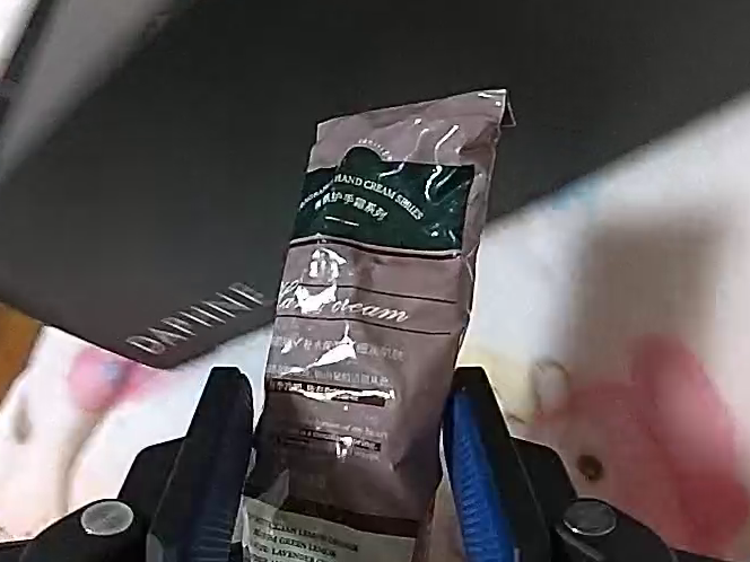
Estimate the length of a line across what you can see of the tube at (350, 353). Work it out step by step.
Physical size: about 3.1 cm
Edges: (273, 339), (451, 372)
Size in pixels = sqrt((451 - 273)^2 + (372 - 339)^2) = 181 px
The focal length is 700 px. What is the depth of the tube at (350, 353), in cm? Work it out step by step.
Distance from the camera = focal length * physical size / size in pixels = 700 * 3.1 / 181 = 12.0 cm
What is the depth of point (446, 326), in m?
0.111
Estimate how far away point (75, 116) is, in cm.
16.5
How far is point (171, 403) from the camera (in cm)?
27.0
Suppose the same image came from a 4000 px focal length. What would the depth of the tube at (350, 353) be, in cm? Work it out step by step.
Distance from the camera = focal length * physical size / size in pixels = 4000 * 3.1 / 181 = 68.5 cm
